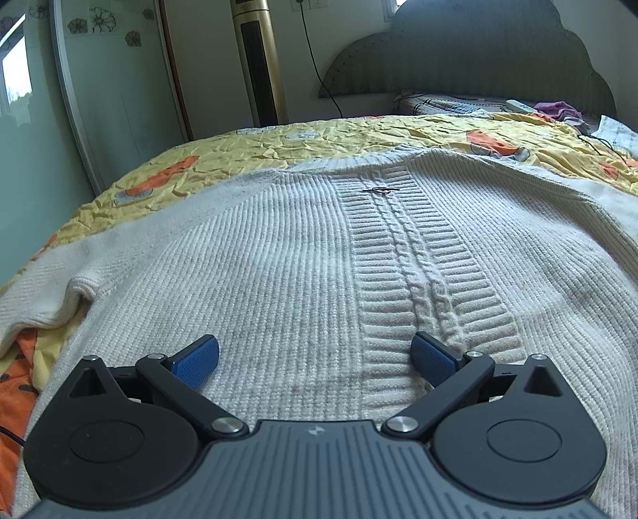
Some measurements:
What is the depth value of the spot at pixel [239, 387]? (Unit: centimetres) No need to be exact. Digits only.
13
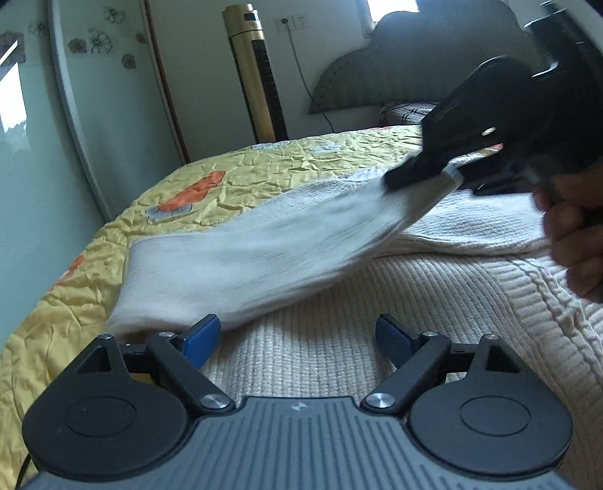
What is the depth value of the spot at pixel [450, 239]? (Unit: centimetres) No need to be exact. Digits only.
19
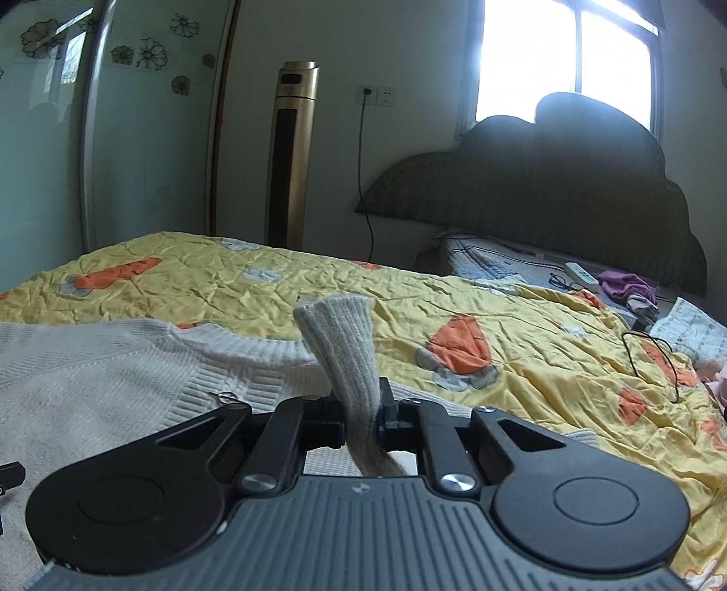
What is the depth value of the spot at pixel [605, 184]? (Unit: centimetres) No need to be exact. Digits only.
120
